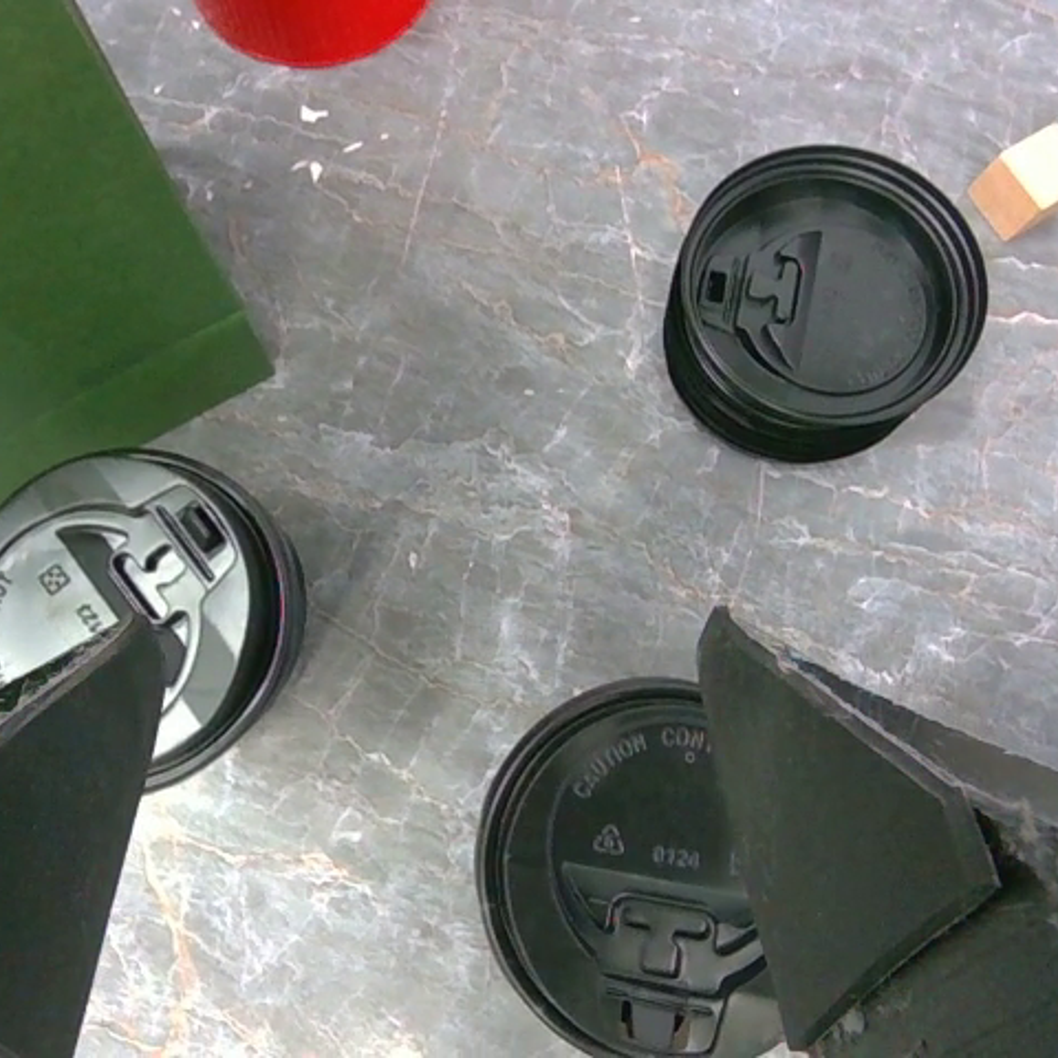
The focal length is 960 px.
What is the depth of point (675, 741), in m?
0.223
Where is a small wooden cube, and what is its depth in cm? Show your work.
Location: (1043, 170)
Opposite edges: (1008, 148), (1053, 210)
Apparent size = √((1053 - 1008)² + (210 - 148)²) = 77 px
Real size ≈ 2.7 cm
Distance = focal length · real size / apparent size = 960 · 2.7 / 77 = 33.7 cm
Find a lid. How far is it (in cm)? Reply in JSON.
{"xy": [128, 534], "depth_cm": 23.2}
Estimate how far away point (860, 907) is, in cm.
9.4
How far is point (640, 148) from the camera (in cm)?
36.7
